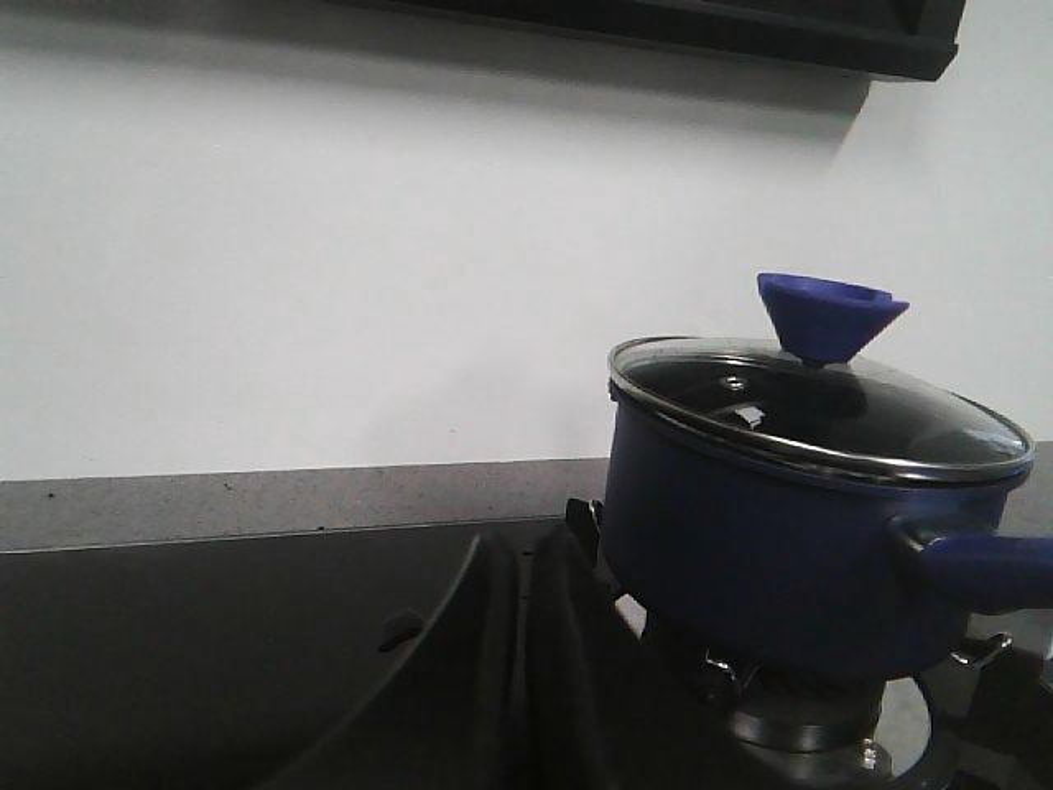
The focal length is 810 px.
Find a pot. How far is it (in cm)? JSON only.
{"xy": [807, 497], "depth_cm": 27.4}
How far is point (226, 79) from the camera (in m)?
0.474
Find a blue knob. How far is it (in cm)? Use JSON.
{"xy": [825, 320], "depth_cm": 31.2}
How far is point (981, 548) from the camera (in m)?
0.243
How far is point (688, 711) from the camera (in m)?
0.072
